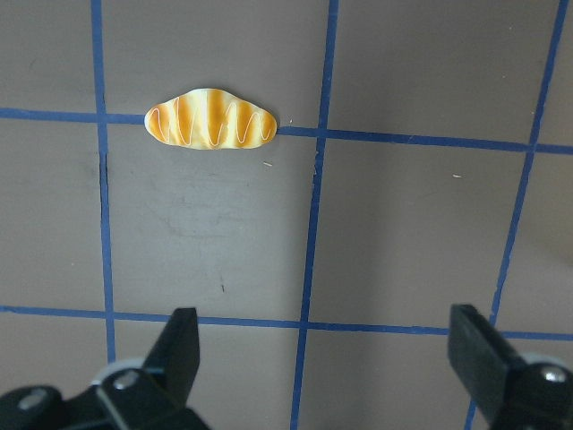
Question: If I drew a straight line from the surface at (517, 409) to the surface at (455, 131), how long would it be? Answer in a sentence.
Answer: The distance separating the surface at (517, 409) and the surface at (455, 131) is roughly 16.9 inches.

Question: If I drew a straight line from the surface at (506, 111) to the surface at (457, 248), how long would it be? Answer in a sentence.
Answer: The distance separating the surface at (506, 111) and the surface at (457, 248) is roughly 6.5 inches.

Question: If I drew a straight line from the surface at (380, 60) to the surface at (225, 16), how long would it be? Answer in a sentence.
Answer: The distance separating the surface at (380, 60) and the surface at (225, 16) is roughly 6.6 inches.

Question: From this vantage point, how far off is the surface at (255, 109)? Answer in a sentence.
Answer: The estimated depth of the surface at (255, 109) from the camera is 17.2 inches.

Question: depth check: the surface at (225, 16) beyond the surface at (517, 409)? Reply YES or NO.
Answer: YES.

Question: please estimate depth for the surface at (506, 111)
Answer in a sentence.
Answer: The range from the camera to the surface at (506, 111) is 18.2 inches.

